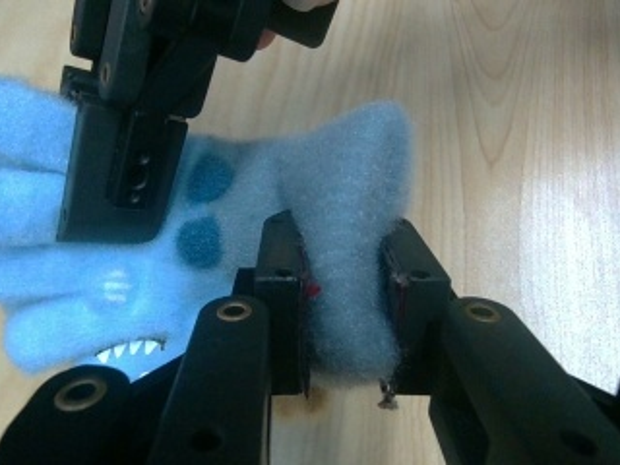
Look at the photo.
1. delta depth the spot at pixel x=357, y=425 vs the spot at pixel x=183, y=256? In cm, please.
6.2
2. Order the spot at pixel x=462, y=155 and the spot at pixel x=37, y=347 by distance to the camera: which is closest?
spot at pixel x=37, y=347
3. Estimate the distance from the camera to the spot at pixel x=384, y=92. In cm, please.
21.0
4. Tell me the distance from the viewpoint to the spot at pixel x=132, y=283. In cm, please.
9.6
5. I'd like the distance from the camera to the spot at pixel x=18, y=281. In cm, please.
10.9
